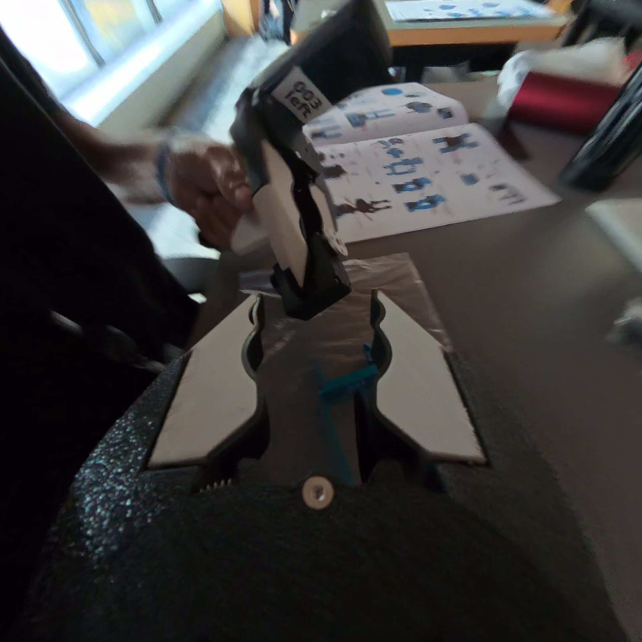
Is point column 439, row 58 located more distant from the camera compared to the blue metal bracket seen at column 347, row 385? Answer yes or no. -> yes
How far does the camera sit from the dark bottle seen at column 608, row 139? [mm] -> 296 mm
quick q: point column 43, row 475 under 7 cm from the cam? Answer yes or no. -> no
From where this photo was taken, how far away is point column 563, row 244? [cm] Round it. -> 29 cm
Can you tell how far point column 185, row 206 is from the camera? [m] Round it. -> 0.24 m
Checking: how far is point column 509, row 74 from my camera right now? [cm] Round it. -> 44 cm
